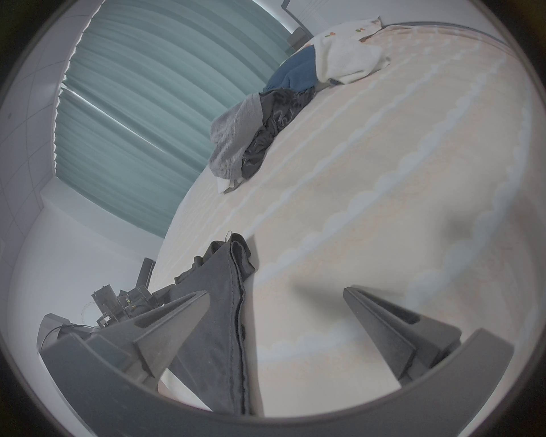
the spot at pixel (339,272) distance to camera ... 10.0 cm
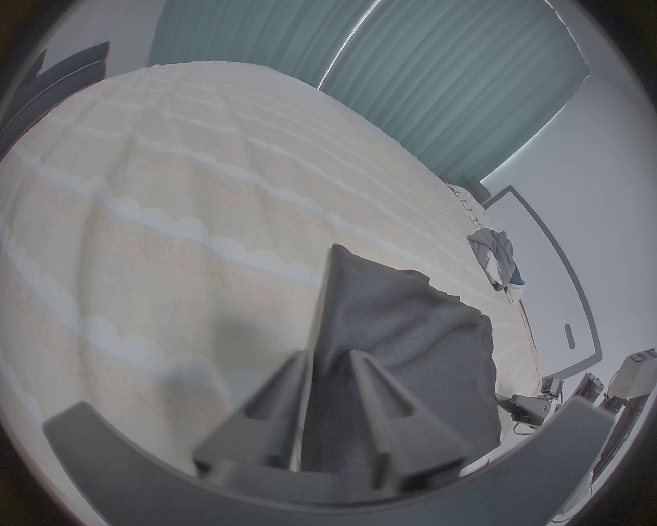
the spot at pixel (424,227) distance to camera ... 31.8 cm
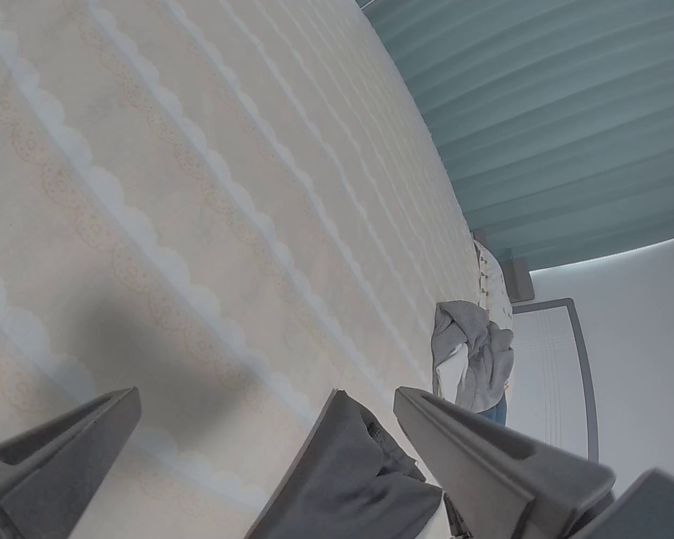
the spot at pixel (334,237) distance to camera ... 28.4 cm
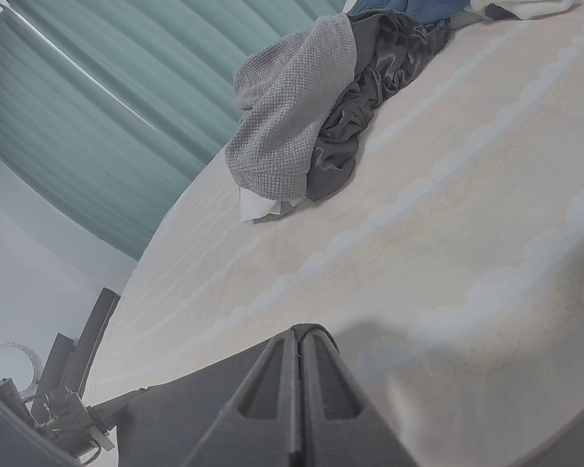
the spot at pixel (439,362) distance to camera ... 7.6 cm
